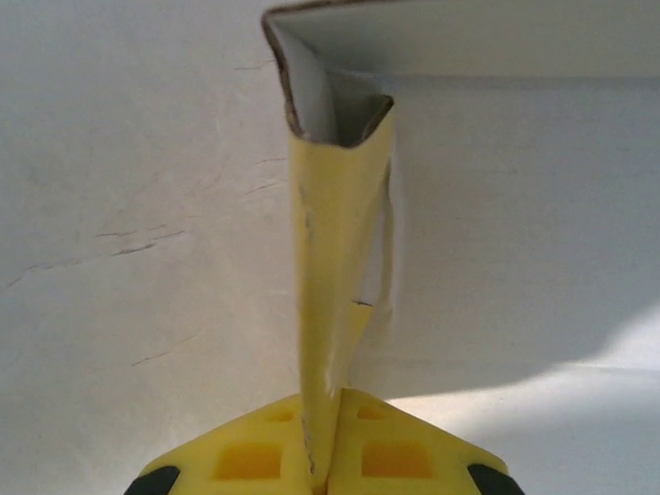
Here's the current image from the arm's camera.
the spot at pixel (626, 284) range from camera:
0.160 m
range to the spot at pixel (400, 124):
0.133 m
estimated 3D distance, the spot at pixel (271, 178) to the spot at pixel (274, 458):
0.072 m
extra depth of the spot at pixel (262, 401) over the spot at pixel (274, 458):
0.047 m
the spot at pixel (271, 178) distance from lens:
0.119 m
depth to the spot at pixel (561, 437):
0.161 m
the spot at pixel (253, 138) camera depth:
0.117 m
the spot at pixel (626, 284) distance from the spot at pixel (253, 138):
0.142 m
